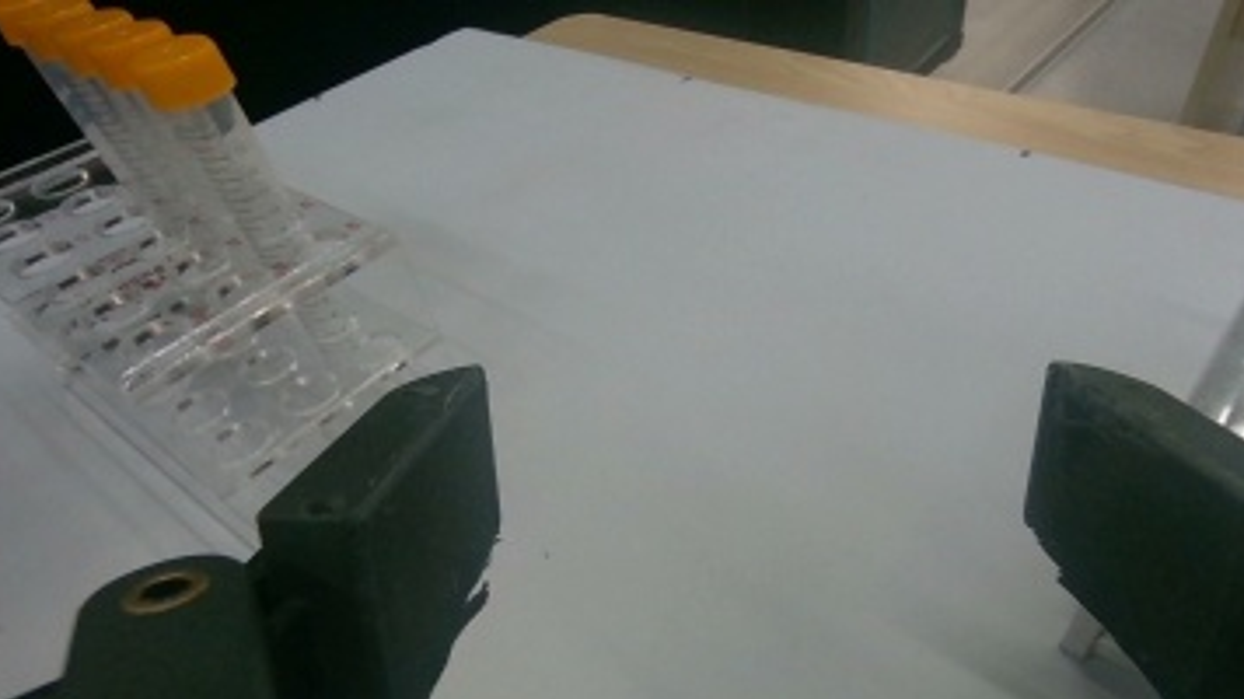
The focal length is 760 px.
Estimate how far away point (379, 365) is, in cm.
26.7
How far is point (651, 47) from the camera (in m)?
0.534
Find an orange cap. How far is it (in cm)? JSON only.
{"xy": [183, 71], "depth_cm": 18.8}
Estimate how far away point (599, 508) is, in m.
0.231
